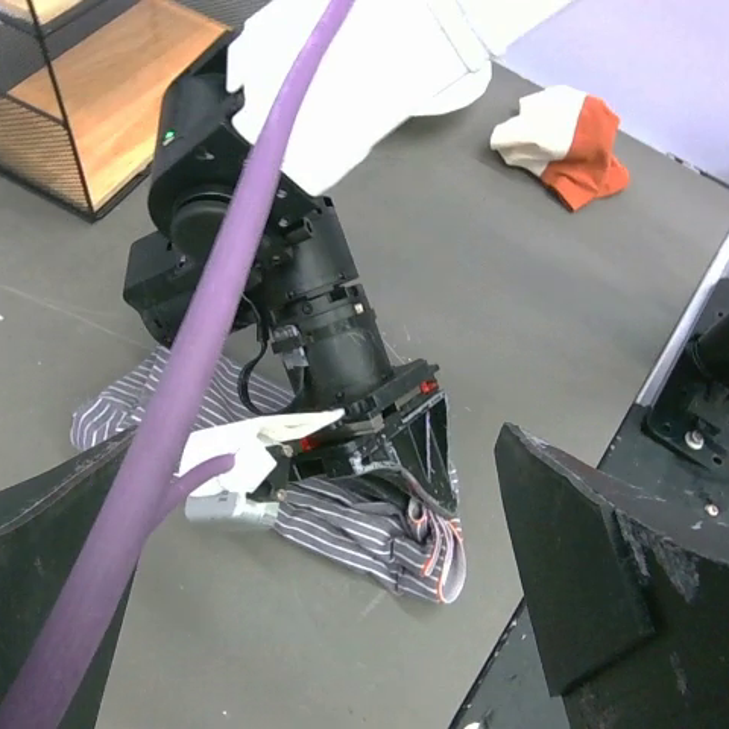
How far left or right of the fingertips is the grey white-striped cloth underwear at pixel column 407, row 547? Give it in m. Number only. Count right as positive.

0.05

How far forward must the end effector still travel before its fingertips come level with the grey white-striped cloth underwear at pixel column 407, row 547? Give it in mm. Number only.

69

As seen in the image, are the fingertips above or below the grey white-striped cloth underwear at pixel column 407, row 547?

above

